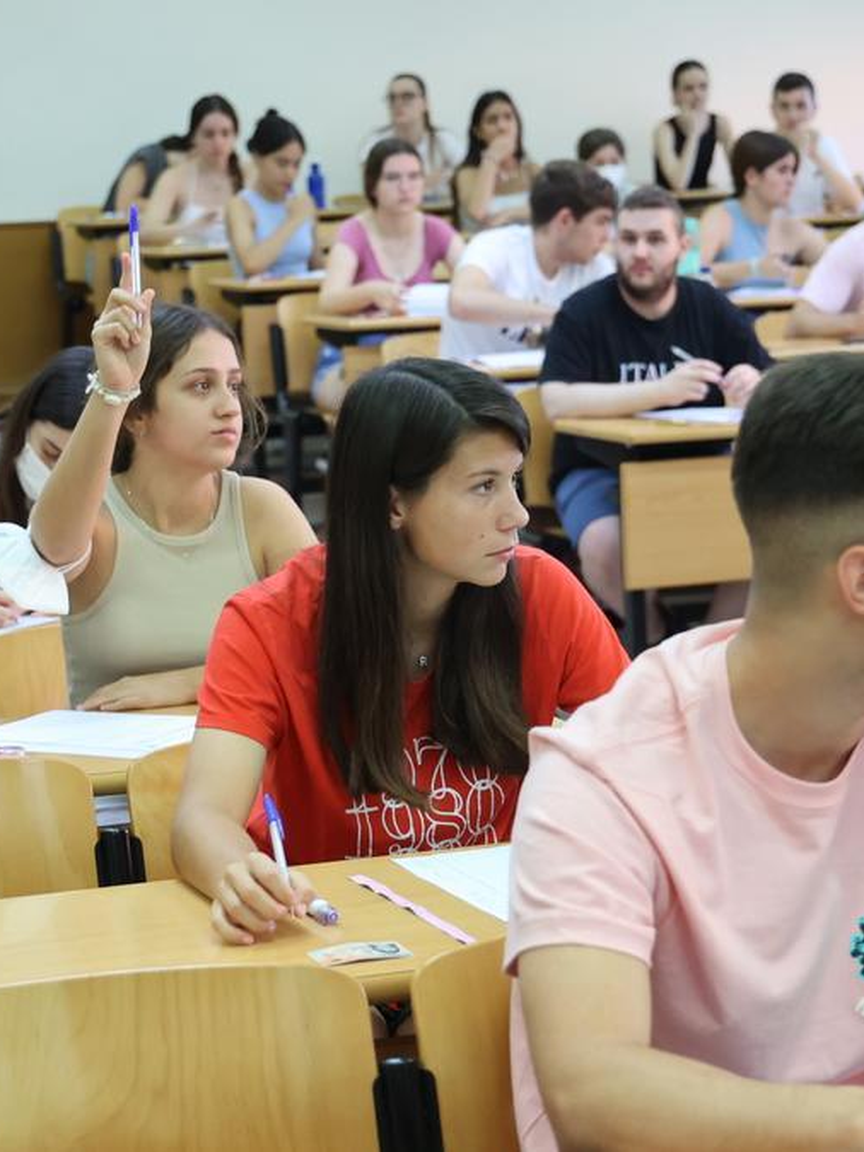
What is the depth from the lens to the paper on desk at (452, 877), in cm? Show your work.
Edge pixels: (391, 861), (510, 861)
Real size across the view ≈ 11.3 cm
Size in pixels = 510 - 391 = 119 px
Focal length ≈ 2150 px
Depth = focal length · real size / size in pixels = 2150 · 11.3 / 119 = 204.2 cm
